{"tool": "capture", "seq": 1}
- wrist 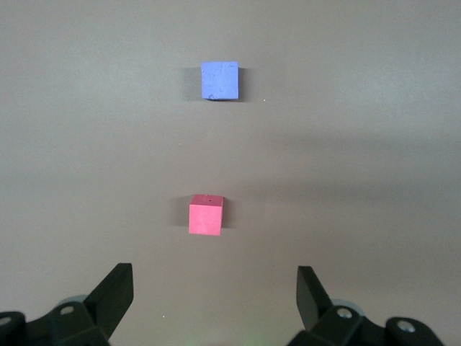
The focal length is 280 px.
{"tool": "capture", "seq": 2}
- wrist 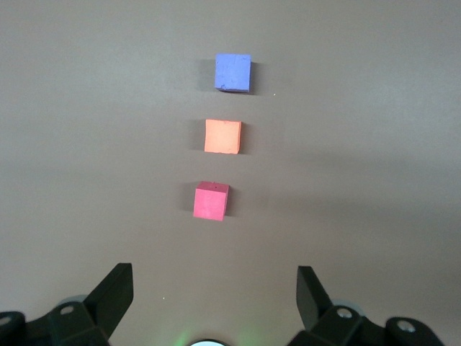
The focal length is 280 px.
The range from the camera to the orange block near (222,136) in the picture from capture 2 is 0.51 metres.
